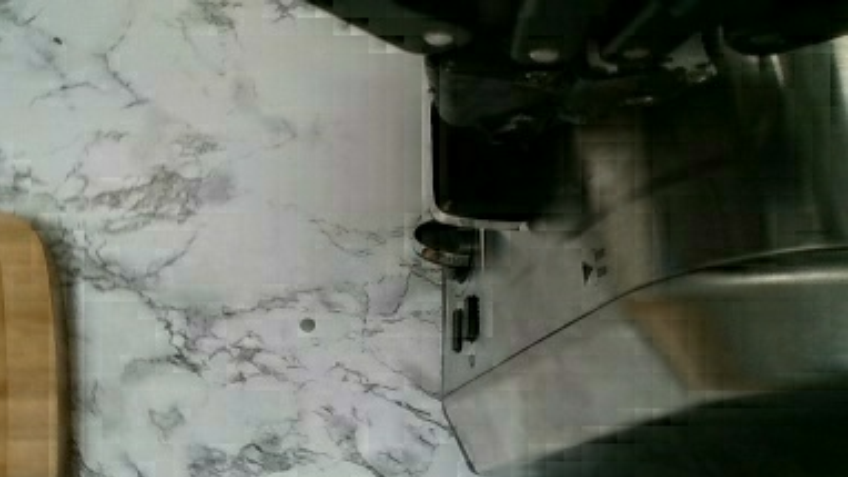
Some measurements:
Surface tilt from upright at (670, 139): 28 deg
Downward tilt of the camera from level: 64 deg
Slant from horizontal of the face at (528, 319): 87 deg
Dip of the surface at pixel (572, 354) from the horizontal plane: 85 deg
